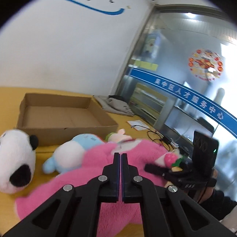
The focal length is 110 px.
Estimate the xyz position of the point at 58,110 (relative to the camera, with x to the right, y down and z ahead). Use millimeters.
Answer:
(-362, -53, 616)

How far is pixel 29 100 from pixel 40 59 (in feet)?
1.585

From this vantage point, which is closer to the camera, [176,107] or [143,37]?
[176,107]

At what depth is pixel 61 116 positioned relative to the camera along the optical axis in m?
0.577

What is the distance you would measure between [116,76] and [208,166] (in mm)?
1239

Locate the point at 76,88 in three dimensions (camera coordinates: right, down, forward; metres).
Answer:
(-0.424, -0.309, 1.051)

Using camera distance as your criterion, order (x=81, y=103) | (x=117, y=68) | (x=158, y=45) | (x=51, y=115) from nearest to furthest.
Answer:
1. (x=51, y=115)
2. (x=81, y=103)
3. (x=158, y=45)
4. (x=117, y=68)

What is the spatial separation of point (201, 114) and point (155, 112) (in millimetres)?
435

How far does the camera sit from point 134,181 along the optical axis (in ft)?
0.244

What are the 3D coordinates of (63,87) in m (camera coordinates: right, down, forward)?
(-0.526, -0.305, 0.973)

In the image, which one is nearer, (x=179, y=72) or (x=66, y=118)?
(x=66, y=118)

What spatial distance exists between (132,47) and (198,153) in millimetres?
1287

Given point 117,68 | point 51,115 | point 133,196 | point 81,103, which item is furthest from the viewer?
point 117,68

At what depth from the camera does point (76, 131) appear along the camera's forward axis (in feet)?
1.269

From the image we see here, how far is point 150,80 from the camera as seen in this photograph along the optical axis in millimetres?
1043

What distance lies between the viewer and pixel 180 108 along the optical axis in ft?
2.699

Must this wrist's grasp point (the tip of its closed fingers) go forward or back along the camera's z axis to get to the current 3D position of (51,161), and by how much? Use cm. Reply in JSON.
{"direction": "forward", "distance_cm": 13.0}

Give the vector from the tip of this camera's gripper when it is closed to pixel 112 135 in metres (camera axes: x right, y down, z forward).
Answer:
(-0.030, 0.030, 0.350)

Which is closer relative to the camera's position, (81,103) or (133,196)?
(133,196)

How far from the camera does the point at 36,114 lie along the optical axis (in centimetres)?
48.9

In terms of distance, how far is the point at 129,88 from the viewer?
4.199 feet

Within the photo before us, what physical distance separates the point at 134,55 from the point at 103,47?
392 mm

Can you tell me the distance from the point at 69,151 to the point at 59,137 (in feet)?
0.355

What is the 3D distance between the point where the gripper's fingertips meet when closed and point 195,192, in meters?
0.218

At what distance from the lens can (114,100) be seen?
0.993 meters

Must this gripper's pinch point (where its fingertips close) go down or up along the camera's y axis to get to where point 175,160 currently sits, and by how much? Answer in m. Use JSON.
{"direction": "down", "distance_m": 0.037}

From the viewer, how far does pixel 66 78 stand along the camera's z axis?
3.067 ft
